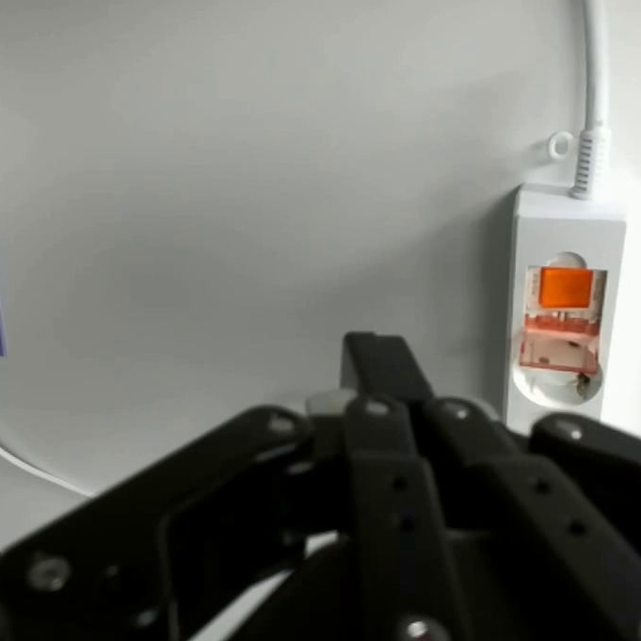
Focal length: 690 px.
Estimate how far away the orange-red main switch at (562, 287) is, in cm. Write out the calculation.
True span ≈ 2.3 cm
Edges: (540, 287), (591, 289)
Span in the image = √((591 − 540)² + (289 − 287)²) = 51 px
Depth = focal length × true span / span in the image = 690 × 2.3 / 51 = 31.1 cm
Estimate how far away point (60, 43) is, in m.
0.41
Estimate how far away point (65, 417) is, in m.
0.59
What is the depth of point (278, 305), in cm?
44.0
